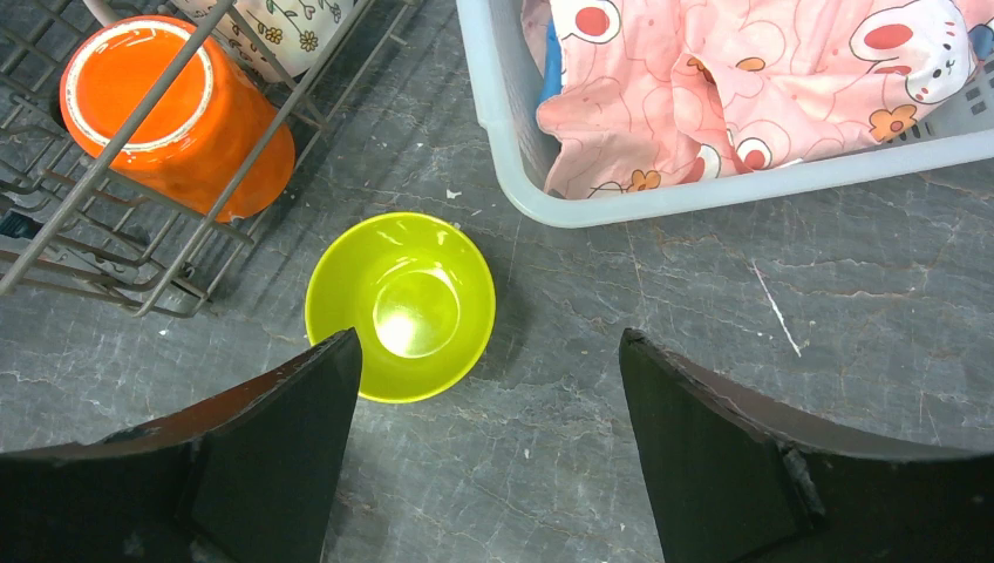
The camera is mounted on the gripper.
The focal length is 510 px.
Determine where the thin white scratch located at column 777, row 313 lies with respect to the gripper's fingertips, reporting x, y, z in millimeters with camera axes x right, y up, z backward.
(187, -4, -181)
